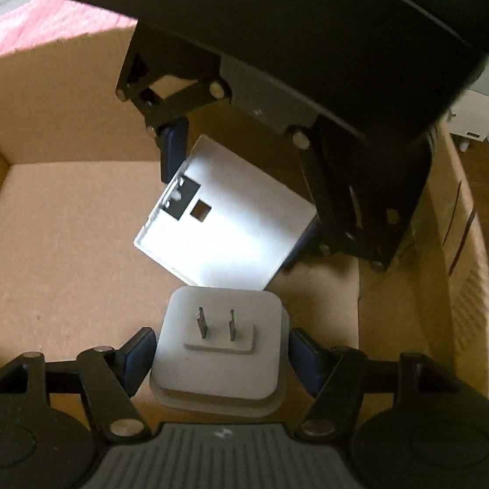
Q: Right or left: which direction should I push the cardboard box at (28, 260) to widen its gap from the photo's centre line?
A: Left
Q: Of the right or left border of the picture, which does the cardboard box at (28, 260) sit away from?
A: Right
